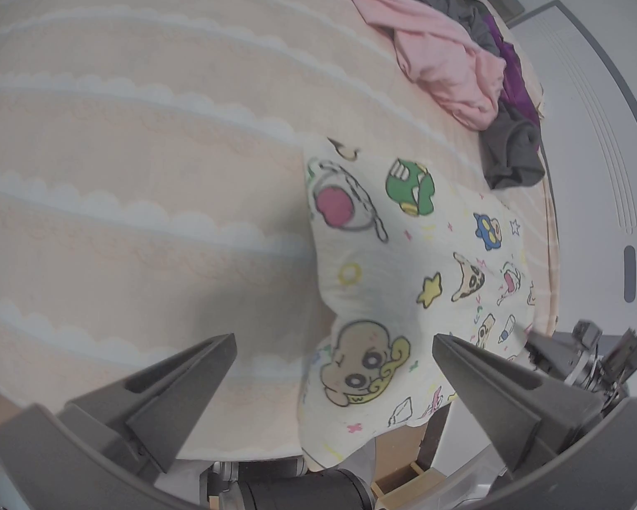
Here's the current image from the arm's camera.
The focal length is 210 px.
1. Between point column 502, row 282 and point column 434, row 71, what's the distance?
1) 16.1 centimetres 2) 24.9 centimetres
2)
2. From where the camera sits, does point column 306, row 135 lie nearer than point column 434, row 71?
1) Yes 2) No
1)
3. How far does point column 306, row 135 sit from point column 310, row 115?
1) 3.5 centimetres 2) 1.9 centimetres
2)
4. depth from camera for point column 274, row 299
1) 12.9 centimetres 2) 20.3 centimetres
1)
